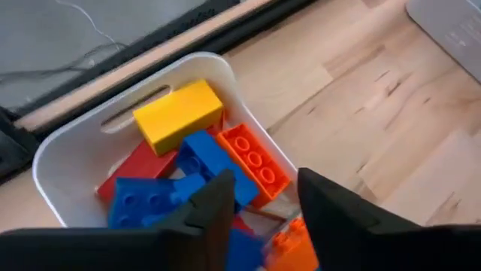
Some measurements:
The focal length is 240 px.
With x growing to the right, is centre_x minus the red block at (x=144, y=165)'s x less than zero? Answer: no
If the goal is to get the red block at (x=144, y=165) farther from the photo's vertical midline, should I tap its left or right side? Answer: right
